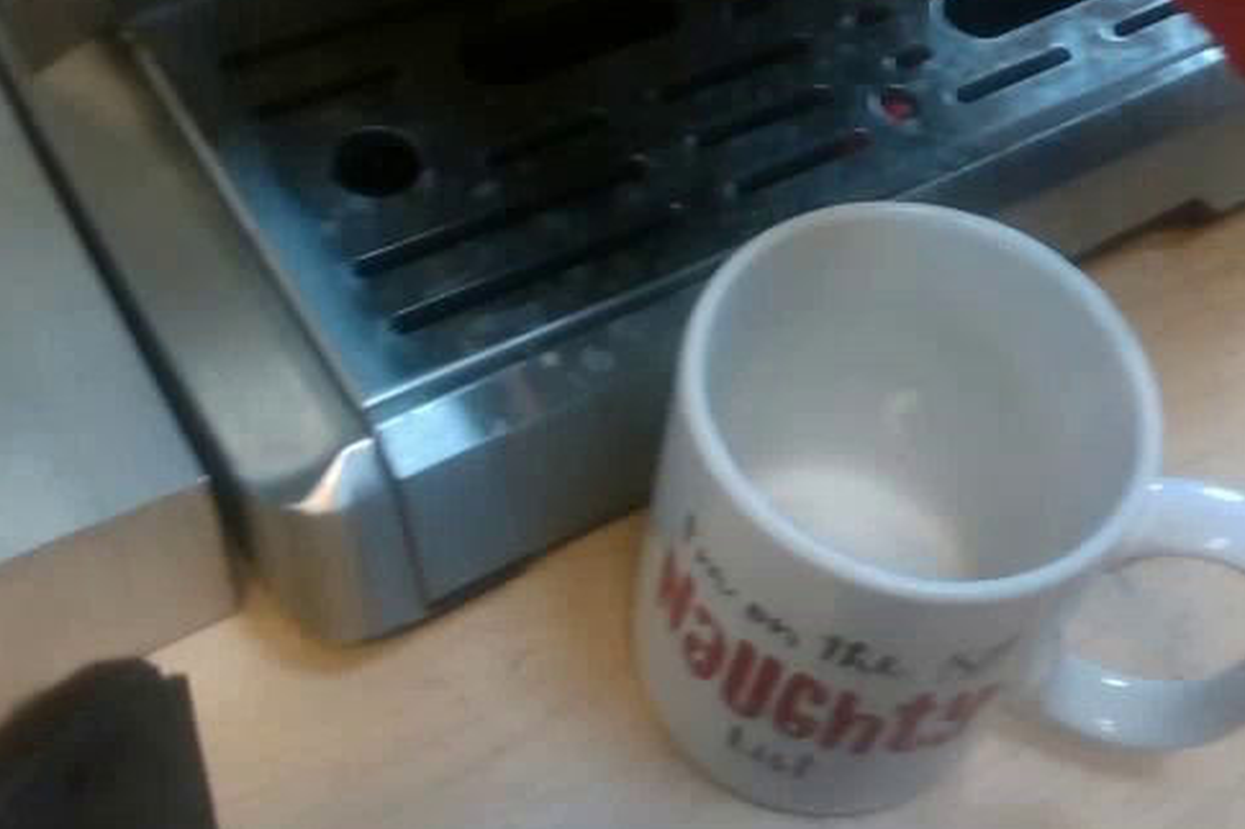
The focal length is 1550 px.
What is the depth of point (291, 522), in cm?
27.8
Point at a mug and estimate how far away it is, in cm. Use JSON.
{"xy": [892, 506], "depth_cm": 33.9}
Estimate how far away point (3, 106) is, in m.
0.319
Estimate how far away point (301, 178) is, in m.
0.311
